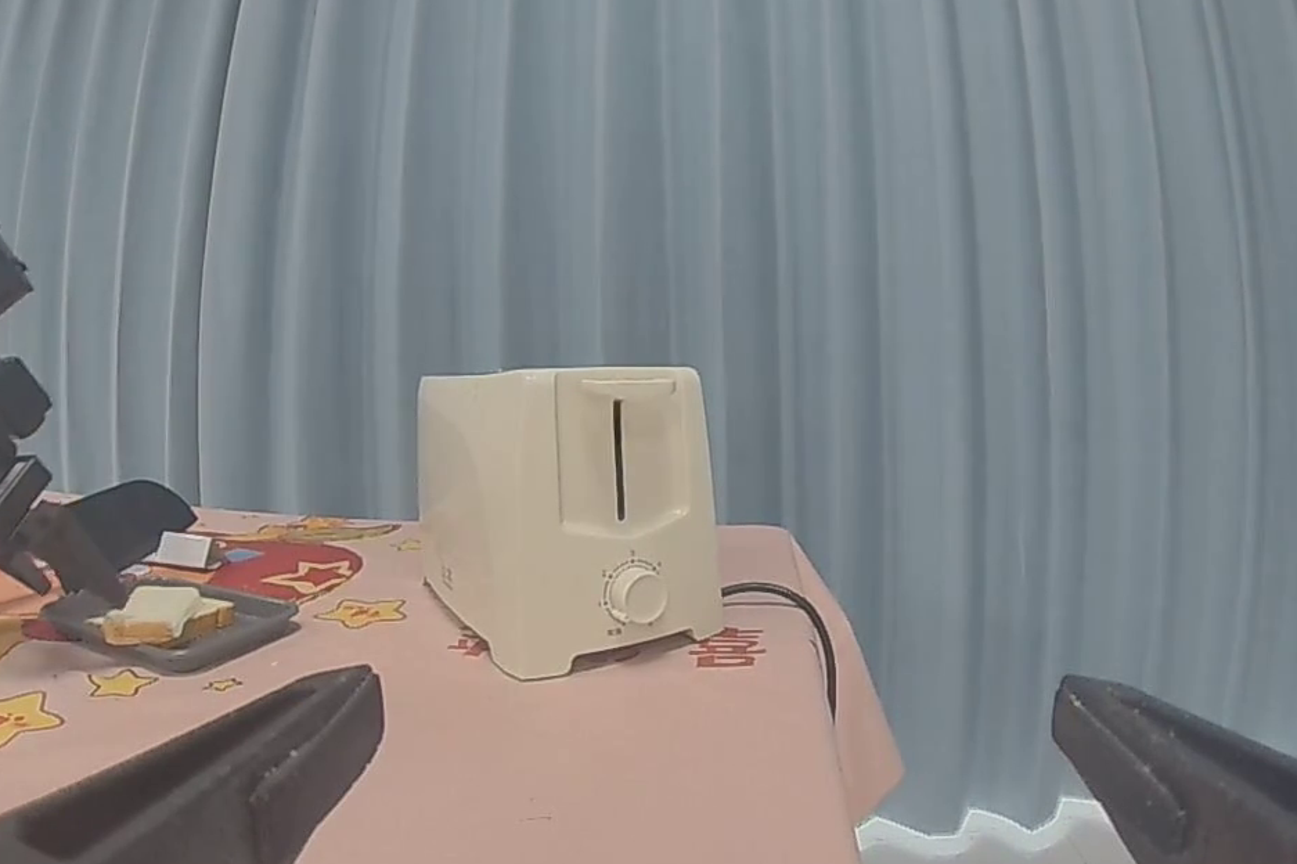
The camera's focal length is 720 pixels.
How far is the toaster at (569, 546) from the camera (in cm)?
38.1
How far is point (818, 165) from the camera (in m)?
1.26
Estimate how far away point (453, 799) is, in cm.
23.5
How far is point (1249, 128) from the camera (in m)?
1.23
